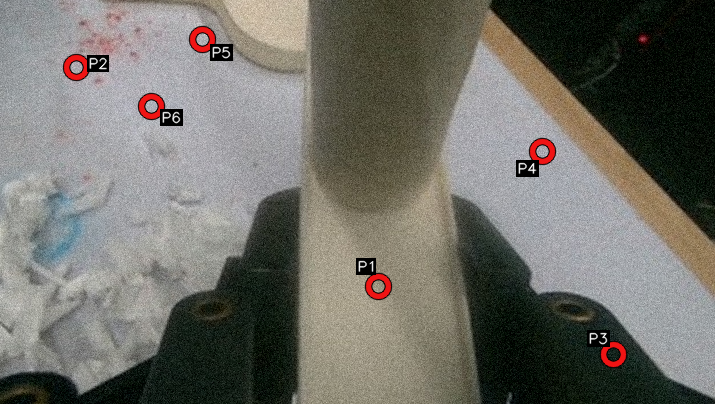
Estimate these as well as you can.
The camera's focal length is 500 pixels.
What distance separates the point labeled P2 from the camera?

Estimated at 261 mm.

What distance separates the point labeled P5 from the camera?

Approximately 314 mm.

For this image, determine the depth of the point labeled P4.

Maybe 386 mm.

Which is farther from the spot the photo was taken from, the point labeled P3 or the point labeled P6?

The farther one is the point labeled P6.

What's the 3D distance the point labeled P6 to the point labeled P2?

The distance is about 46 mm.

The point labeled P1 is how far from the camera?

83 mm or so.

